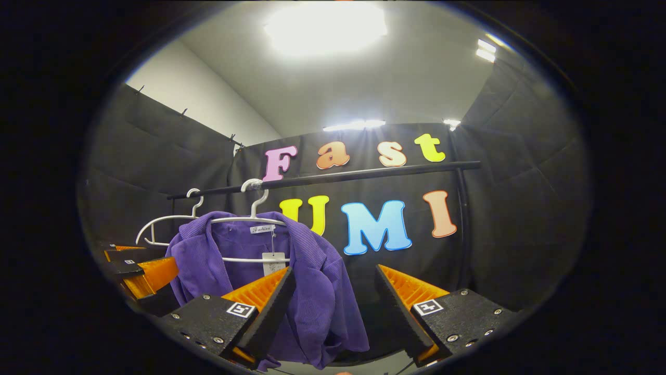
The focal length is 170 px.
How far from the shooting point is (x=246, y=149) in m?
1.295

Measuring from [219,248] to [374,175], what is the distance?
351 millimetres

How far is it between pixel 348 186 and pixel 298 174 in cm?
36.1

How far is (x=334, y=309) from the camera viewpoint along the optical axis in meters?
0.291

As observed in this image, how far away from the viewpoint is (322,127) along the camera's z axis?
276.7 centimetres

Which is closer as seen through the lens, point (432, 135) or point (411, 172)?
point (411, 172)

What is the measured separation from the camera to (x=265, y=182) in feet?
1.068

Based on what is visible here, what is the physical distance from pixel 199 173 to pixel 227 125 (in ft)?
4.149

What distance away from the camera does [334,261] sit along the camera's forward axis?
1.149ft

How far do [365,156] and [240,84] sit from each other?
2264 mm

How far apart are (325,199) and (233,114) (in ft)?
6.884

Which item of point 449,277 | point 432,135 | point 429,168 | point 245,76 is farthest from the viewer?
point 245,76

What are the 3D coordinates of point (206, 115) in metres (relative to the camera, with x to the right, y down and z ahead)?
(-1.560, -1.057, 1.385)

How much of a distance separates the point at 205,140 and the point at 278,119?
5.968ft

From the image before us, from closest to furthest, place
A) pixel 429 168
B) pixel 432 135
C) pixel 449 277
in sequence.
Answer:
pixel 429 168 < pixel 449 277 < pixel 432 135

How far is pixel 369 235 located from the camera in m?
0.781

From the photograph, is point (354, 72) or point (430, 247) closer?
point (430, 247)

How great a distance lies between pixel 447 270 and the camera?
61.0 centimetres

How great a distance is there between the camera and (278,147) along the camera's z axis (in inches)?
48.63

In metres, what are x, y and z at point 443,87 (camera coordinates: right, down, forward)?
(1.528, -1.652, 1.498)

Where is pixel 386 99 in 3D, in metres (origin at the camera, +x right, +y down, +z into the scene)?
(0.759, -1.512, 1.991)

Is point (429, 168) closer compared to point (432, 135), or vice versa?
point (429, 168)

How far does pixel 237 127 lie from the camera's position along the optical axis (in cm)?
189.5
